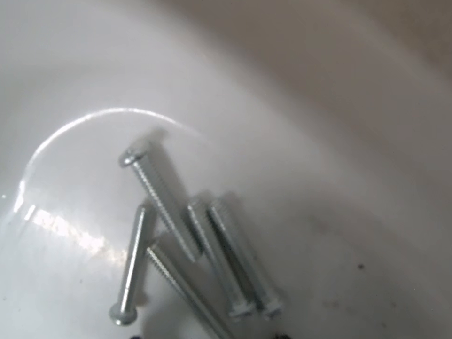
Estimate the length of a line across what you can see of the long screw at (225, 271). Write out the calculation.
Real size ≈ 3.4 cm
Opposite edges: (196, 198), (244, 316)
Size in the image = sqrt((244 - 196)^2 + (316 - 198)^2) = 127 px
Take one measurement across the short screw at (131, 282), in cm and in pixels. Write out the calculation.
Real size ≈ 3.5 cm
Opposite edges: (120, 325), (151, 208)
Size in the image = sqrt((151 - 120)^2 + (325 - 208)^2) = 121 px
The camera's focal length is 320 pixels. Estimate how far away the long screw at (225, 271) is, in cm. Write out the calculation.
Distance = focal length * real size / size in the image = 320 * 3.4 / 127 = 8.6 cm
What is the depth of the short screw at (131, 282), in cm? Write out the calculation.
Distance = focal length * real size / size in the image = 320 * 3.5 / 121 = 9.3 cm
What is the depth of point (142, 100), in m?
0.08
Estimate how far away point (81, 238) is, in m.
0.09
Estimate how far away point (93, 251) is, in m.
0.09
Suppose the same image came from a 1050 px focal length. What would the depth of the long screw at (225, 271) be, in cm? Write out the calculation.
Distance = focal length * real size / size in the image = 1050 * 3.4 / 127 = 28.1 cm
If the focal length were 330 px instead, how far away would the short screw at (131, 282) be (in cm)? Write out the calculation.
Distance = focal length * real size / size in the image = 330 * 3.5 / 121 = 9.5 cm
